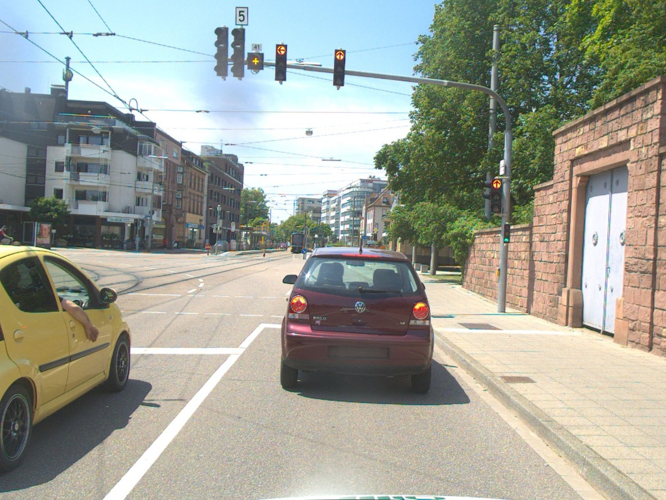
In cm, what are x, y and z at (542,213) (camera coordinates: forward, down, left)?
(1543, -81, -487)

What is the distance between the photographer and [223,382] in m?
7.27

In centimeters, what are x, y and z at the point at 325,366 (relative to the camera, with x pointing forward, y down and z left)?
(671, 110, 8)

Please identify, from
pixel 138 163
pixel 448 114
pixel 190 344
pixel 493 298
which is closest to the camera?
pixel 190 344

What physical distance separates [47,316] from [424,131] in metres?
23.4

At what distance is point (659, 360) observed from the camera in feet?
29.1

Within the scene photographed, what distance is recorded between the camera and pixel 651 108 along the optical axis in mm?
10055

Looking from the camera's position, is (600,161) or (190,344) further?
(600,161)

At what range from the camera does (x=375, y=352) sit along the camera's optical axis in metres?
6.72

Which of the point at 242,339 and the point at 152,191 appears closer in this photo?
the point at 242,339

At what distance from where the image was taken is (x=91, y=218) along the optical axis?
240 feet

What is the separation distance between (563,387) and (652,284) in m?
3.86

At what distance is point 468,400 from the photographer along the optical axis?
6873mm

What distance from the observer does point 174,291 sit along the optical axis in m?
20.4

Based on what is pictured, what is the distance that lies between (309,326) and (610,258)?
7497 millimetres

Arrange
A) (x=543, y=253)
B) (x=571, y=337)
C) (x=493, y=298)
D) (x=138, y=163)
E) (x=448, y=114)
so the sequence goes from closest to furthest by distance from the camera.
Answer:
(x=571, y=337) → (x=543, y=253) → (x=493, y=298) → (x=448, y=114) → (x=138, y=163)

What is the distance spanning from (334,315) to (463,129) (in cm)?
1936

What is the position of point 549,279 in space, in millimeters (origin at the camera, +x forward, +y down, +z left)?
(14750, 620, -4796)

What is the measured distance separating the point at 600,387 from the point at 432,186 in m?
24.6

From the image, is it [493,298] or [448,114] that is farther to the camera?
[448,114]

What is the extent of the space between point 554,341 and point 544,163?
13.0m

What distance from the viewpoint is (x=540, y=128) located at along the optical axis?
21916mm

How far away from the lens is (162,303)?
15963 mm
